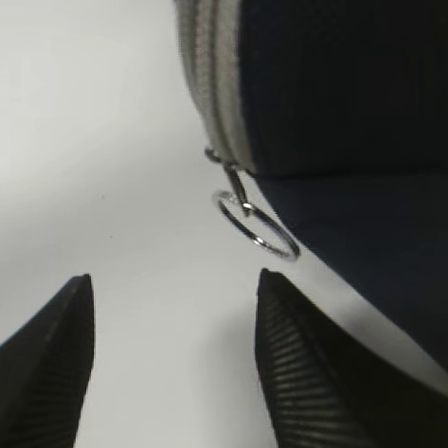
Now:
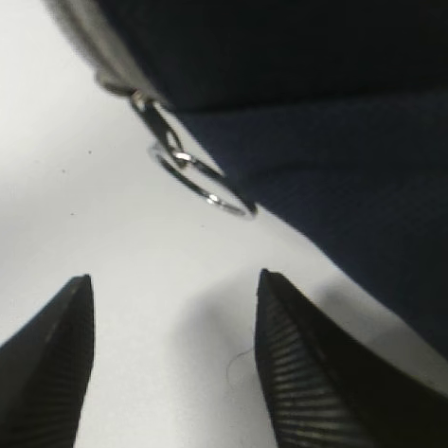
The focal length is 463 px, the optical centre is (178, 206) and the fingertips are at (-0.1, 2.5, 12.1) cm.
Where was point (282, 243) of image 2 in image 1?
[319, 283]
